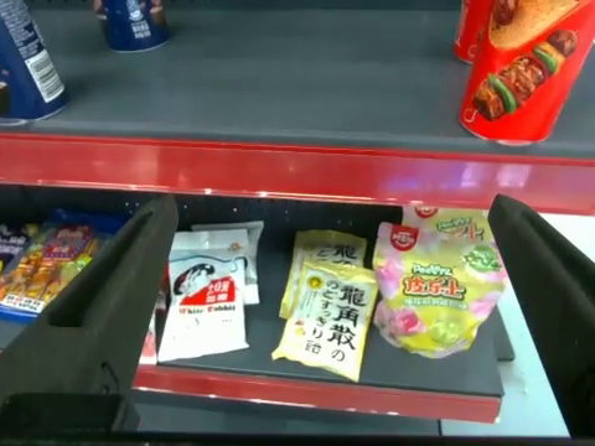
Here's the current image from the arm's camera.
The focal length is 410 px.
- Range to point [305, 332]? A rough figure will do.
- Measured from the camera, point [305, 332] is 63 centimetres away.
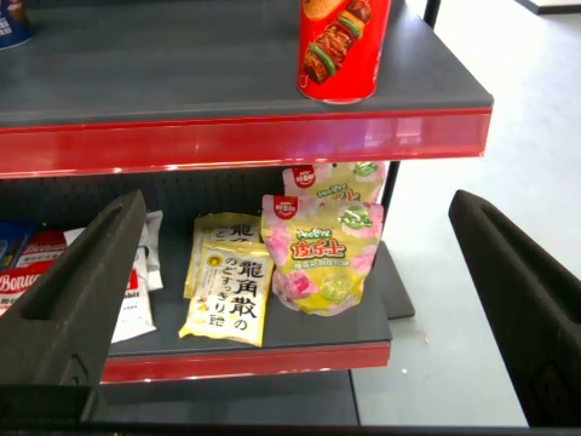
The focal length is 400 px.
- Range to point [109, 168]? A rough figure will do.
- Measured from the camera, point [109, 168] is 31 centimetres away.
